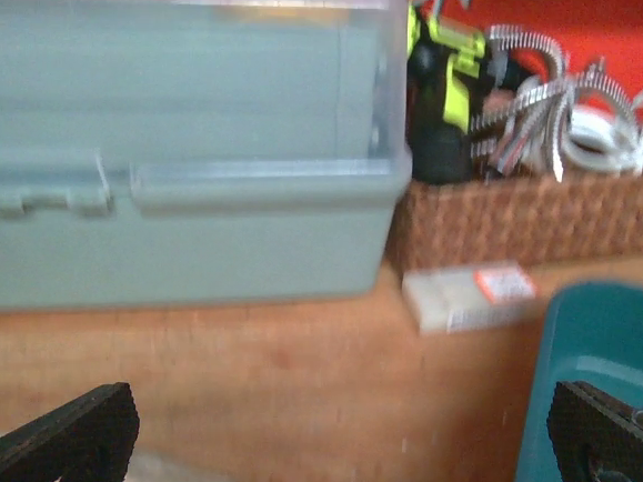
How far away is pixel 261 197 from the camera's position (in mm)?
263

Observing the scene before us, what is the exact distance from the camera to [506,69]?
1.372ft

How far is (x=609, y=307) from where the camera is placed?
10.11 inches

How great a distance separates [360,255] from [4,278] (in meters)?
0.241

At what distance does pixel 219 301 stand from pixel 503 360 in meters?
0.206

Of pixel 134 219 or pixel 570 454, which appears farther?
pixel 134 219

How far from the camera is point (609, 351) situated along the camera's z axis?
26.9 cm

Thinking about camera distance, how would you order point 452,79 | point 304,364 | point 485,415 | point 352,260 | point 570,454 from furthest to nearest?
point 452,79 → point 352,260 → point 304,364 → point 485,415 → point 570,454

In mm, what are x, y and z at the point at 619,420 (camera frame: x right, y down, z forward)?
(50, 30, 69)

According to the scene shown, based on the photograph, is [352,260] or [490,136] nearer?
[352,260]

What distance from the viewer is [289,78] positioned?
243mm

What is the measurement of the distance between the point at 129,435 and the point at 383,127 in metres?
0.218

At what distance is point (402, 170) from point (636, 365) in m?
0.196

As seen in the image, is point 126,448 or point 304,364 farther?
point 304,364

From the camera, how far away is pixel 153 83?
0.238 metres

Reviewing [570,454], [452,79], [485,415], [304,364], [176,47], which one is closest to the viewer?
[570,454]

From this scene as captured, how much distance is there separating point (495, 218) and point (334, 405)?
0.181 m

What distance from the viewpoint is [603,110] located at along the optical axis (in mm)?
393

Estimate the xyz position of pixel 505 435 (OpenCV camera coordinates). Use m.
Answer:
(0.106, 0.112, 0.240)

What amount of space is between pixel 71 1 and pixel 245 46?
8.6cm

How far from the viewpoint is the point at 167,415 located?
253 mm

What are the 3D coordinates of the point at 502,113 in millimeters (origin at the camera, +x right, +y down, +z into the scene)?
(156, -109, 367)

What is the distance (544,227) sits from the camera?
33.4 cm
